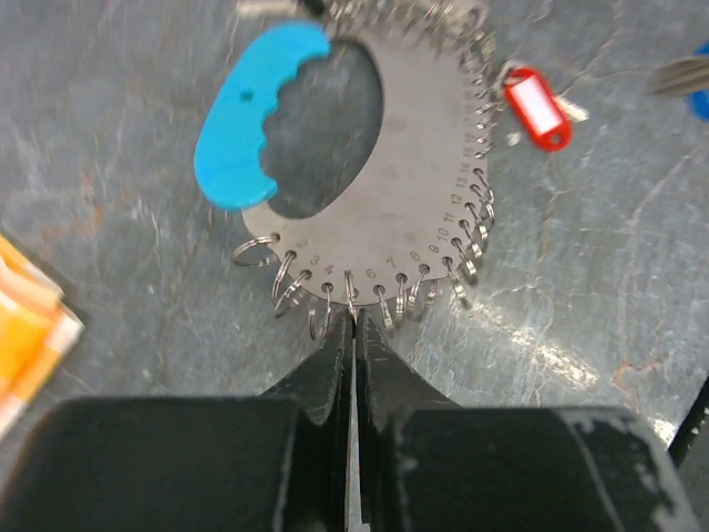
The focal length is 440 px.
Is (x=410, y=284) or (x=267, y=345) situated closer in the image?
(x=410, y=284)

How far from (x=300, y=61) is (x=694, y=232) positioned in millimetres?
222

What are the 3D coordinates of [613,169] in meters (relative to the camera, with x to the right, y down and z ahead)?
(0.135, -0.053, 0.230)

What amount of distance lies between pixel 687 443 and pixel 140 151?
0.308 m

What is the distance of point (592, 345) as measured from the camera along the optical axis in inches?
8.51

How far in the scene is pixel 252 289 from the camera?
209mm

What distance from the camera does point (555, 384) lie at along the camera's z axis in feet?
0.697

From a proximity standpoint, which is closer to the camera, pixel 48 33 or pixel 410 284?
pixel 410 284

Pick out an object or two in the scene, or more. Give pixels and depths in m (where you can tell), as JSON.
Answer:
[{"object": "blue tag", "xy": [700, 94]}, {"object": "cyan grip", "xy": [249, 122], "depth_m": 0.188}, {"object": "keyring", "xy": [427, 166]}]

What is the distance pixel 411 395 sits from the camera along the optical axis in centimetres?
8.2

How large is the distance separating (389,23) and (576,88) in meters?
0.107

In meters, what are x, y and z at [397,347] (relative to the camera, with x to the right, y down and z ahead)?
(0.018, 0.039, 0.210)

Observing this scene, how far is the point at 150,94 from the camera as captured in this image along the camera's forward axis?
0.721 ft

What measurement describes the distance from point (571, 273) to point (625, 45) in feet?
0.442

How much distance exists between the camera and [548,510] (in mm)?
29

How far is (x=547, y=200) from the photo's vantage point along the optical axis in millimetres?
225

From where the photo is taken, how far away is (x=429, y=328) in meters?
0.212
